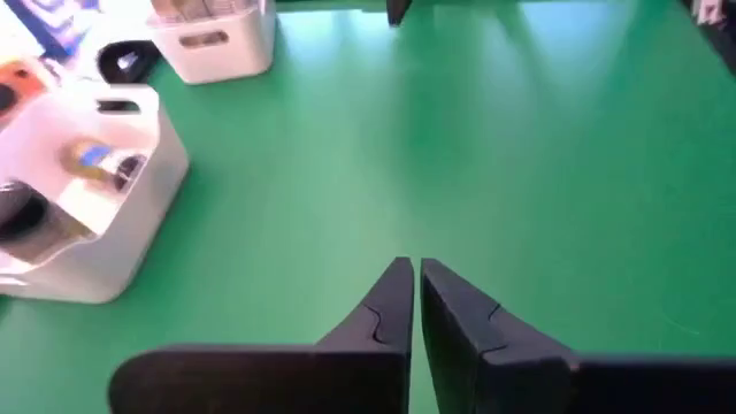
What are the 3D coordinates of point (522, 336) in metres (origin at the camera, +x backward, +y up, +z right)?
(-0.062, -0.021, 0.025)

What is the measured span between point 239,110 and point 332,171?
0.163 metres

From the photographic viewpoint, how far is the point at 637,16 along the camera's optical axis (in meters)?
0.481

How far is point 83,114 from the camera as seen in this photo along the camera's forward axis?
1.273 ft

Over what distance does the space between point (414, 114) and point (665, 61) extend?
0.987 ft

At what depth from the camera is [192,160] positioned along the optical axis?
1.352ft

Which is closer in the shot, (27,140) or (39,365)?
(39,365)

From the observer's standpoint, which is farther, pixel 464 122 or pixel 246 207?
pixel 464 122

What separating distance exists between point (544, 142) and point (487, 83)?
0.108m

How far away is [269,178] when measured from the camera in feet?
1.263

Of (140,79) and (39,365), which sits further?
(140,79)

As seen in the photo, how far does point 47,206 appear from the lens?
0.886 ft

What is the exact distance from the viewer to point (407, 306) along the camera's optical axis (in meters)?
0.074

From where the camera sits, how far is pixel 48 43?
221.5 centimetres

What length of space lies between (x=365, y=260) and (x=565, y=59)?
1.163 feet

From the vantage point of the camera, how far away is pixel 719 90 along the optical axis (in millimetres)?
394

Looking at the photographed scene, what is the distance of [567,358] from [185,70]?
21.27 inches

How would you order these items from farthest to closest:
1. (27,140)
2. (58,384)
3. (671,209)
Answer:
(27,140) > (671,209) > (58,384)

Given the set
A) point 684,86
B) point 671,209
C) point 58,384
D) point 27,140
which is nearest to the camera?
point 58,384

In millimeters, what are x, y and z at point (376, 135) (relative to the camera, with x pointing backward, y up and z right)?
(-406, 82, 6)

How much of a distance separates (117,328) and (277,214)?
0.532ft

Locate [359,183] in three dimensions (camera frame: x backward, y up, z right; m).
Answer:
(-0.370, 0.027, -0.012)

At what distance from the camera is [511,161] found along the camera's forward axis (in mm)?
366
